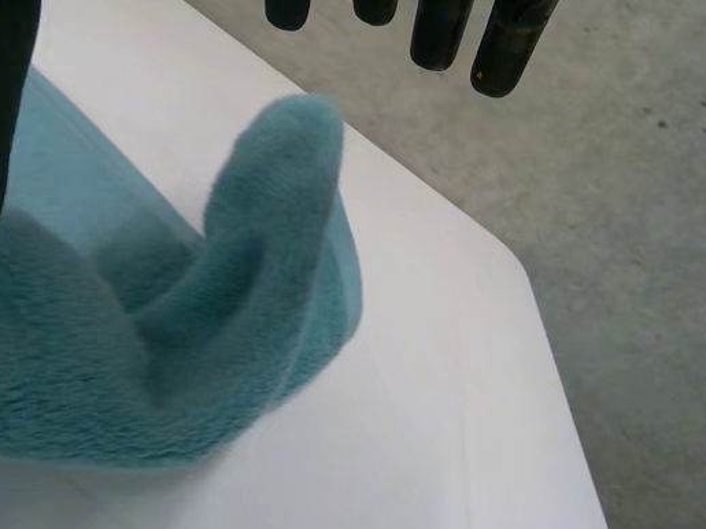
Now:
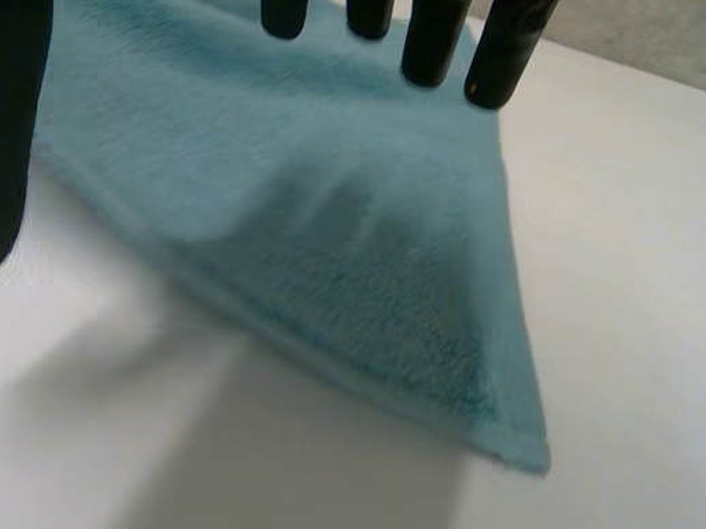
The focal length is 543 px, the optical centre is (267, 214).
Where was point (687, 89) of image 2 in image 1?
[415, 181]
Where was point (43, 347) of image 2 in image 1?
out of view
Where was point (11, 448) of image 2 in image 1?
out of view
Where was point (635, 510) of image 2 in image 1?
out of view
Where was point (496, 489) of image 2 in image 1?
out of view
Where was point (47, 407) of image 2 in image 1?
out of view
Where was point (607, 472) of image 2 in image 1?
out of view
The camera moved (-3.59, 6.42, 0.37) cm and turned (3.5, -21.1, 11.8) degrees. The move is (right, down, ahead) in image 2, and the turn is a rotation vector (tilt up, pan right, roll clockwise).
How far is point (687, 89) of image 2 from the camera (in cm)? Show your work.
In image 1: (415, 181)
Lens distortion: small
Without the rotation = (415, 181) rotated by (-3.5, 21.1, -11.8) degrees = (655, 153)
Parallax in y = 153 − 89 = 64 px
Pixels from centre = 153 − 214 = -61 px
Depth = (focal length × move down − pixels from centre × move ahead) / parallax = (543 × 6.42 − (-61) × 0.37) / 64 = (3486.06 − (-22.57)) / 64 = 3508.63 / 64 = 54.8 cm
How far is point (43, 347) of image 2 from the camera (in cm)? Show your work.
In image 1: out of view, so can't triangulate
Depth ≈ 25.4 cm
